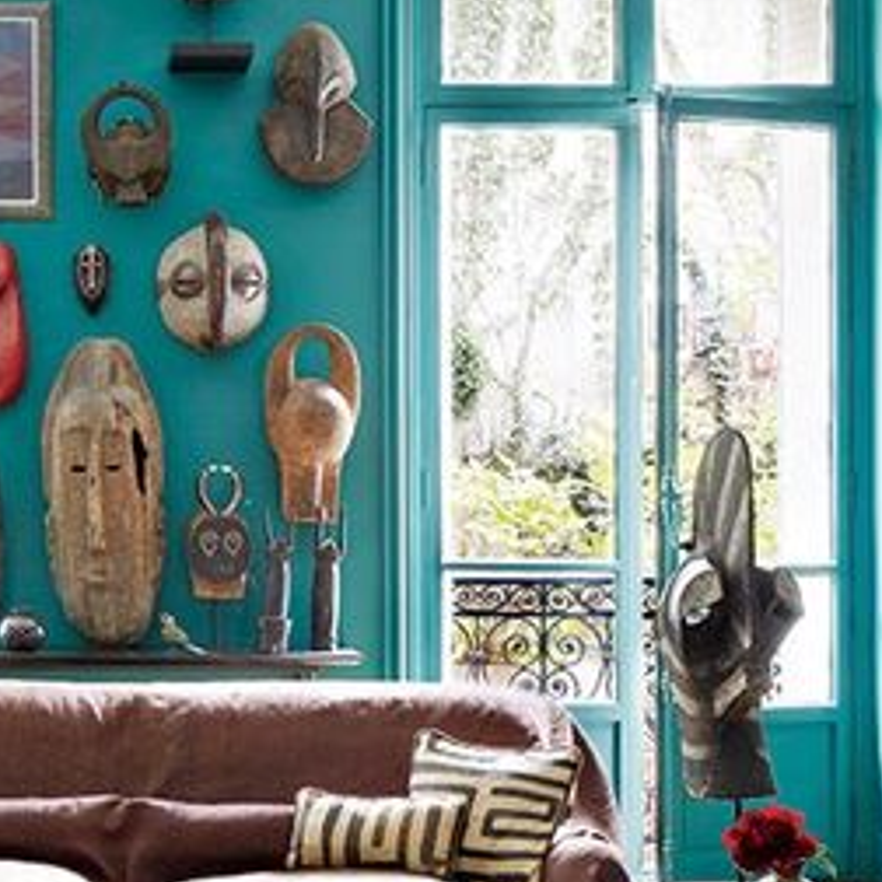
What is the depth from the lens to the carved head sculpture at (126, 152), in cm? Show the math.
Edges: (126, 82), (126, 208)
True span across the view ≈ 38.4 cm
Span in the image = 208 − 82 = 126 px
Focal length ≈ 2000 px
Distance = focal length × true span ÷ span in the image = 2000 × 38.4 ÷ 126 = 609.5 cm
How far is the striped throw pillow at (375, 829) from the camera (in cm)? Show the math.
Edges: (291, 829), (460, 837)
True span across the view ≈ 35.0 cm
Span in the image = √((460 − 291)² + (837 − 829)²) = 169 px
Distance = focal length × true span ÷ span in the image = 2000 × 35.0 ÷ 169 = 414.2 cm
